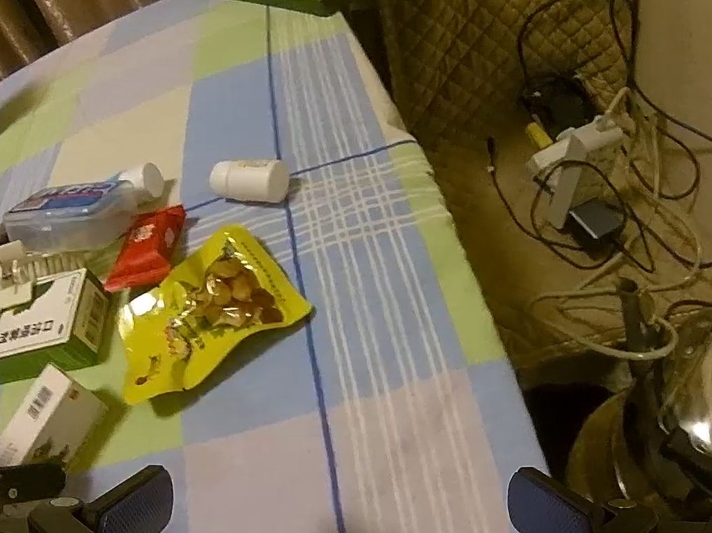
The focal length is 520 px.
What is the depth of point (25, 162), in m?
0.444
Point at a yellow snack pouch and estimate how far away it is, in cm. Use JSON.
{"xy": [226, 293], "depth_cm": 28.0}
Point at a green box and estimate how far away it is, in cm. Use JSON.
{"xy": [59, 327], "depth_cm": 28.0}
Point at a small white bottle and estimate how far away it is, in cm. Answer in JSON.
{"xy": [242, 179], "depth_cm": 31.8}
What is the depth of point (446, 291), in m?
0.270
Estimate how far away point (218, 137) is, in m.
0.380
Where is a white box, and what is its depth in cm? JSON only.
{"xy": [55, 416], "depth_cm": 24.3}
